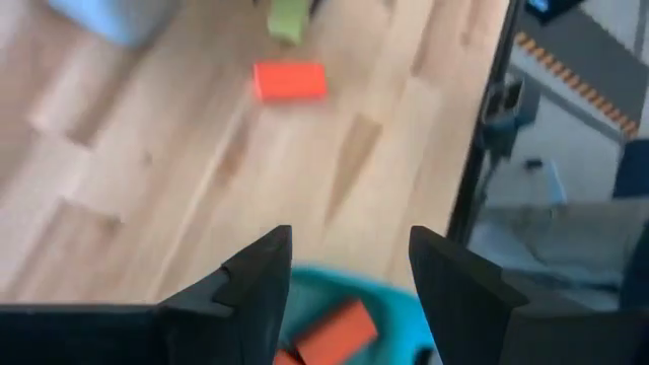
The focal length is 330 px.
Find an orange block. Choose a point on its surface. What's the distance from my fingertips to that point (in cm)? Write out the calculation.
Where the fingertips would meet: pixel (357, 243), depth ≈ 11.0 cm
Orange block: pixel (287, 80), depth ≈ 28.5 cm
Ahead = object depth − fingertip depth = 28.5 − 11.0 = 17.5 cm
Right of the fingertips ≈ -4.4 cm
Down from the fingertips ≈ -11.0 cm
Distance = √(ahead² + right² + down²) = √(17.5² + (-4.4)² + (-11.0)²) = 21.1 cm
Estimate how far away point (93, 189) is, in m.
0.246
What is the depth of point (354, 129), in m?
0.319
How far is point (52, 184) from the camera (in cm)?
23.8
